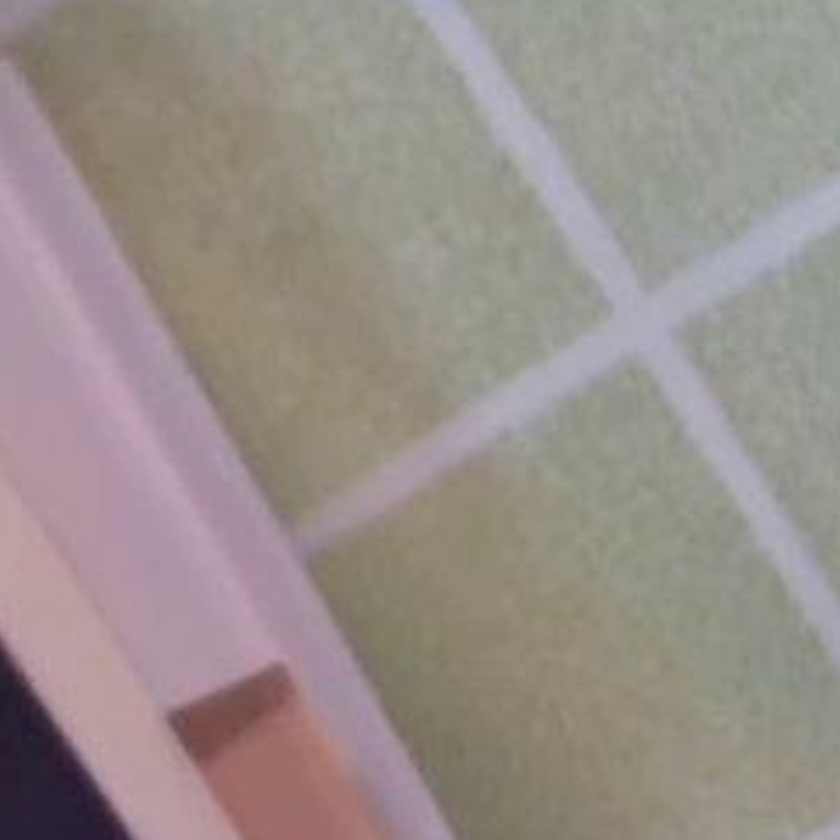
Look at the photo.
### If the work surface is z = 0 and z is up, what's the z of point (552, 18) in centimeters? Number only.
0.0

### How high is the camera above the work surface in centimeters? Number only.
14.6

